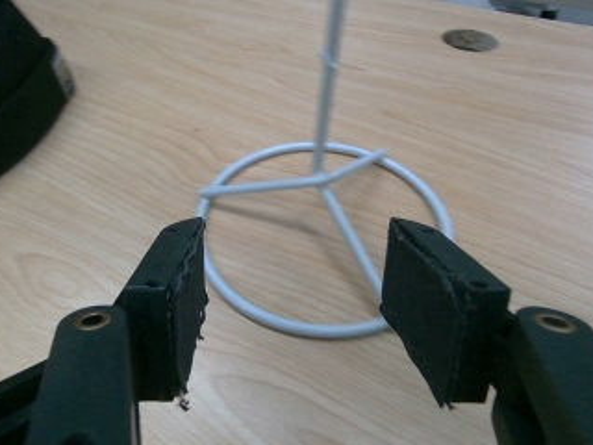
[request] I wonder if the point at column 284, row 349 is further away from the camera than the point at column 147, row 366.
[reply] yes
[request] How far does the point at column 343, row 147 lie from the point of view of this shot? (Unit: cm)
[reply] ~26.4 cm
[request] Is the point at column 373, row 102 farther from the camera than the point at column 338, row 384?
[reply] yes
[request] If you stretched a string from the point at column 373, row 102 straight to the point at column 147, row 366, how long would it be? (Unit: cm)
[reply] ~27.8 cm
